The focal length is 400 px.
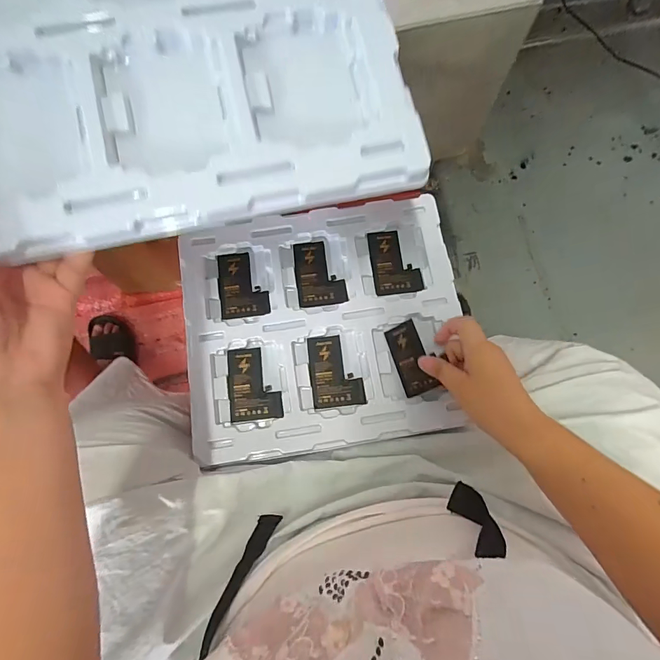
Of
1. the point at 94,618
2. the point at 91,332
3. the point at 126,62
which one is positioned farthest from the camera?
the point at 91,332

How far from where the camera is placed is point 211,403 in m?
0.440

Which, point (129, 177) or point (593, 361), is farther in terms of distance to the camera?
point (593, 361)

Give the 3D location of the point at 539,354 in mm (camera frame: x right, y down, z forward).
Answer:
(287, 33, 546)

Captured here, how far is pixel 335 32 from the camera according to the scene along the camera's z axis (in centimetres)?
27.6

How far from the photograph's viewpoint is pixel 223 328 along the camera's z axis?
460 millimetres

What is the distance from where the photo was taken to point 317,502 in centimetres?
40.3

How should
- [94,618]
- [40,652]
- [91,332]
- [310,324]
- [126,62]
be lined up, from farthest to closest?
[91,332] > [310,324] > [126,62] > [94,618] > [40,652]

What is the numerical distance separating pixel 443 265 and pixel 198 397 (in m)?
0.320

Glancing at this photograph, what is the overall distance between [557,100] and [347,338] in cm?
120.1

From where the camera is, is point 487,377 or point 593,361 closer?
point 487,377

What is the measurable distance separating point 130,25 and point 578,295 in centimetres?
110.8

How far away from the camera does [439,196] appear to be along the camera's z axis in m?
1.094

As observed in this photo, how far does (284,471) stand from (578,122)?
1336mm

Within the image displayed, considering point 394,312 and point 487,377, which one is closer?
point 487,377

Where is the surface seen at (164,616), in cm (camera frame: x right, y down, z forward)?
(-13.2, 22.8, 31.7)

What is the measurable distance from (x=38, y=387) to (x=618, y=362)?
1.954ft

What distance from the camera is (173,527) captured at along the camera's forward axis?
35.4 centimetres

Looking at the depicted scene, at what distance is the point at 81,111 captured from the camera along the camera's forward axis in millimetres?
254

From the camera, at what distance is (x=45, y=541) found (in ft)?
0.706

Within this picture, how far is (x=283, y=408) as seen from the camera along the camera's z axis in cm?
44.0

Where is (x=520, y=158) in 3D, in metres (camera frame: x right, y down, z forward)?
(0.542, -0.487, 1.132)

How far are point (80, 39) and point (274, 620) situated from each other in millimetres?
377
